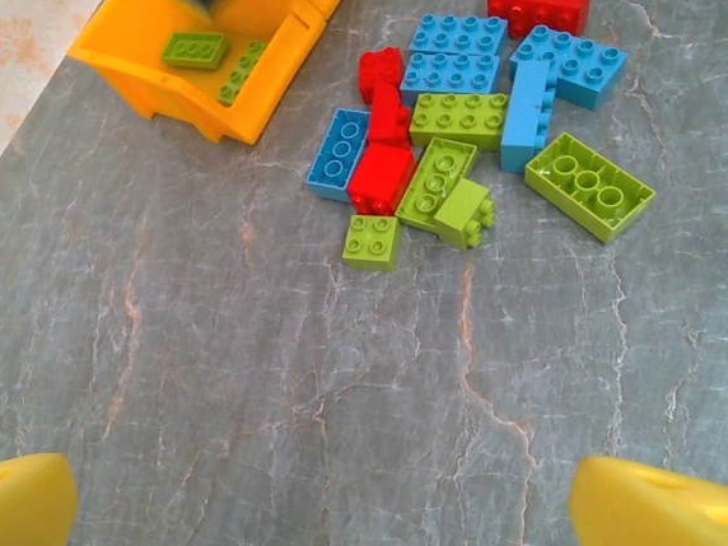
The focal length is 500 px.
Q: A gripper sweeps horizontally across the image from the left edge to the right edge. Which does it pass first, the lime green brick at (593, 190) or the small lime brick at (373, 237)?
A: The small lime brick
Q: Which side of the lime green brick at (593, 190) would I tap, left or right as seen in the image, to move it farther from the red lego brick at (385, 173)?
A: Left
